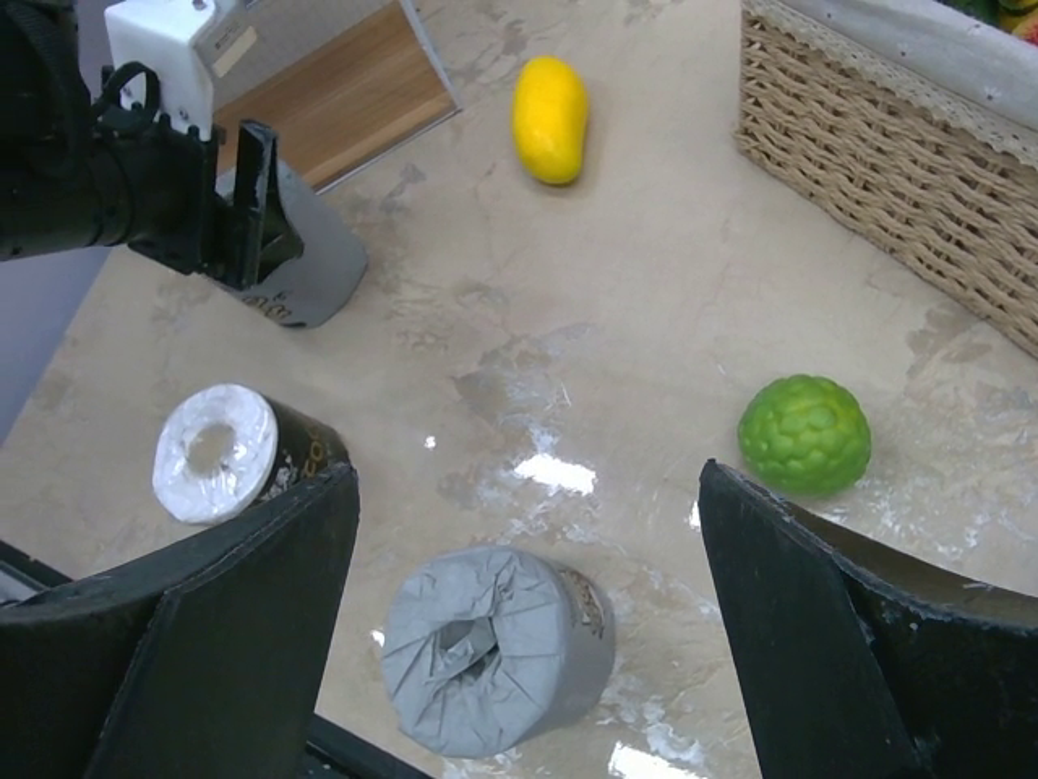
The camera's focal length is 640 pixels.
- A mislabeled point sits on the yellow mango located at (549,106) although it was supposed to mark the green lime. Is the mistake an offset to the right or left?
- Left
- Suppose the yellow mango is to be moved into the green lime's column of the photo. Is the needed shift toward the right?
- Yes
- Which side of centre would the wicker fruit basket located at (925,171) appear on in a copy of this photo wrongly mirrored left-to-right twice, left or right?
- Right
